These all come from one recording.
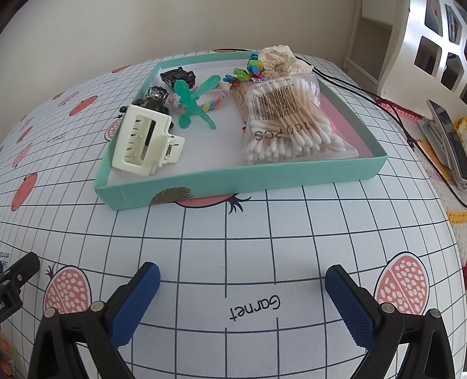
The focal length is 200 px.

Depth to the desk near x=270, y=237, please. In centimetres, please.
~12.3 centimetres
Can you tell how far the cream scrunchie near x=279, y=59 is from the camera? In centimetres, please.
~24.1 centimetres
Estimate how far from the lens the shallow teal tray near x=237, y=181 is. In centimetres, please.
~13.0 centimetres
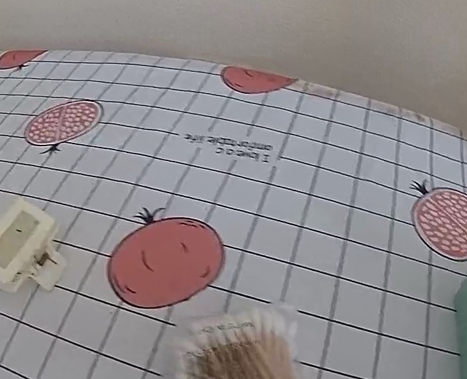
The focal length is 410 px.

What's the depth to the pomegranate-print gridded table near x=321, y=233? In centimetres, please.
~25.5 centimetres
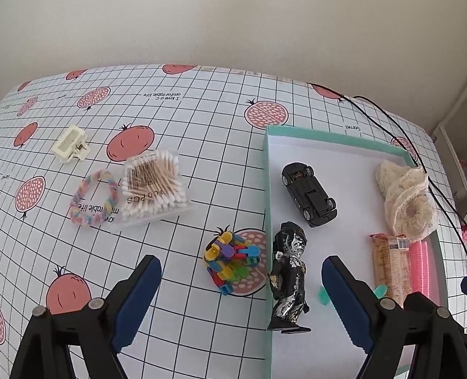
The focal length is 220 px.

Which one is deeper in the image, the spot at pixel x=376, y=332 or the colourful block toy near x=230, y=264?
The colourful block toy near x=230, y=264
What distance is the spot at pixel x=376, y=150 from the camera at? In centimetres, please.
~27.3 centimetres
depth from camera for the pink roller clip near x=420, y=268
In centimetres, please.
~17.6 centimetres
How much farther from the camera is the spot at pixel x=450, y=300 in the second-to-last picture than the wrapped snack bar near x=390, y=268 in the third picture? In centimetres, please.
4.7 centimetres
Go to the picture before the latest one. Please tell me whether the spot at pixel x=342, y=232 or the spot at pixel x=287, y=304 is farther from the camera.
The spot at pixel x=342, y=232
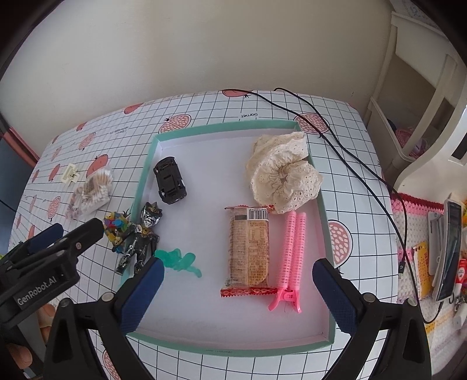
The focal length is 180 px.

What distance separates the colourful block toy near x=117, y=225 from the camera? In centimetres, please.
~18.9 centimetres
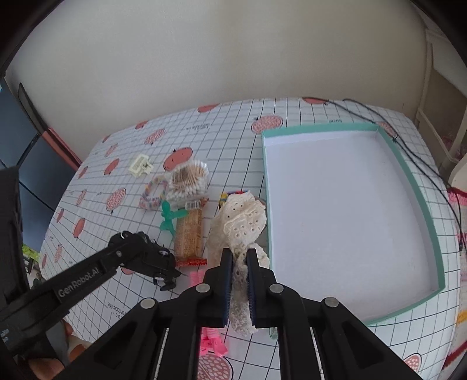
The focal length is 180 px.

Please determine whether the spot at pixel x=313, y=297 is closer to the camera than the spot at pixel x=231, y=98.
Yes
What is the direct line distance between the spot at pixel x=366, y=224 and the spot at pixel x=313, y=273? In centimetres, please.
~9.6 centimetres
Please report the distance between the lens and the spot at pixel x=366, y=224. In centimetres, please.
~18.5 centimetres
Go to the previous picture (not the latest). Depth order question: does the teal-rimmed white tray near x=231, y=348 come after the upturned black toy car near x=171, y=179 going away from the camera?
No
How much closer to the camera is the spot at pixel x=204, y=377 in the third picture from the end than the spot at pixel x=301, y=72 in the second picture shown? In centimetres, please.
29.9 centimetres
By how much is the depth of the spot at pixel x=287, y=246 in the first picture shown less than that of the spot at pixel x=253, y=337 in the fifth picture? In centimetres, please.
4.2 centimetres
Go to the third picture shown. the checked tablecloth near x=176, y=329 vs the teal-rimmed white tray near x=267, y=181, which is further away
The teal-rimmed white tray
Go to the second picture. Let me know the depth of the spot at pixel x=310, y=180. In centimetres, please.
~28.8 centimetres
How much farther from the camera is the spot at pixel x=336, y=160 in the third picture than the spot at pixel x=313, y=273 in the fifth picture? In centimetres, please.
9.1 centimetres
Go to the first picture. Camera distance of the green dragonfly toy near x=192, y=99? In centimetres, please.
~16.7 centimetres
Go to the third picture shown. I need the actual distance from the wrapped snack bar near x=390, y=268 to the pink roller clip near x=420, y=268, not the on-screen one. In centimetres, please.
~5.6 centimetres
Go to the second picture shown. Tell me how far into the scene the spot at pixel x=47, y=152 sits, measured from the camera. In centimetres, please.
~31.3 centimetres
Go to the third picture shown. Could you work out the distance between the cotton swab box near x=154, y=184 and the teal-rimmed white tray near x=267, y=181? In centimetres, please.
~11.5 centimetres
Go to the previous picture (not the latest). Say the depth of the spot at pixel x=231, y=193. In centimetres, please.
~22.7 centimetres
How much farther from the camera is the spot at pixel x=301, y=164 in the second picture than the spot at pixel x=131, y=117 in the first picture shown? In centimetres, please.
17.1 centimetres
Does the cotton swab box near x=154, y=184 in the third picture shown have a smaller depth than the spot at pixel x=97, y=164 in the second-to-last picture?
Yes
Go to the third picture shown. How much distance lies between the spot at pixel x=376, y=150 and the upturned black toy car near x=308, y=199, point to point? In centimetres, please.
~16.1 centimetres
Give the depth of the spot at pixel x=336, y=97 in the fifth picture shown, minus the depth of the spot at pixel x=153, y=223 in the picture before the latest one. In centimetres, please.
17.6 centimetres
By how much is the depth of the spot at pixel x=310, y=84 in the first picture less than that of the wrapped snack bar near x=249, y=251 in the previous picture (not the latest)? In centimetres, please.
3.4 centimetres
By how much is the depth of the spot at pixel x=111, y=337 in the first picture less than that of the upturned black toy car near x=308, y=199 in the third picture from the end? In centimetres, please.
16.4 centimetres
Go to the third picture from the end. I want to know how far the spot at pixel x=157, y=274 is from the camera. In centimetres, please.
~10.3 centimetres
